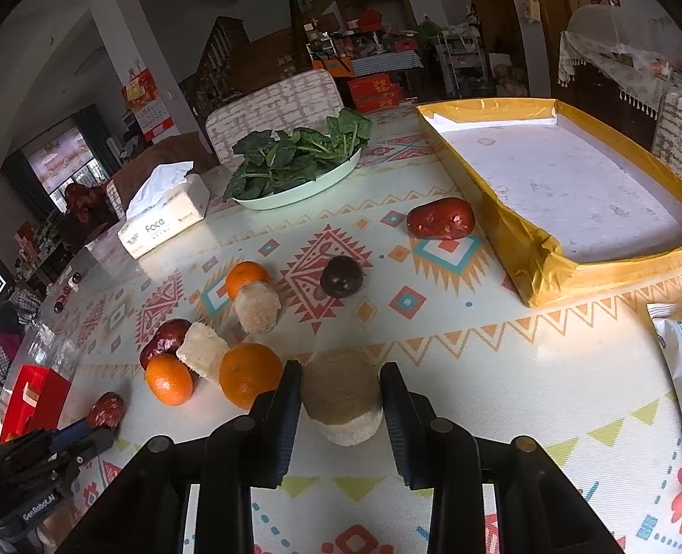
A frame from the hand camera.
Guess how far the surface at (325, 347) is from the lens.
About 16 cm.
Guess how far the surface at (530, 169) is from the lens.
About 22 cm.
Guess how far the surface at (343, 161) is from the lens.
About 28 cm.
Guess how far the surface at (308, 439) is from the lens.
About 12 cm.
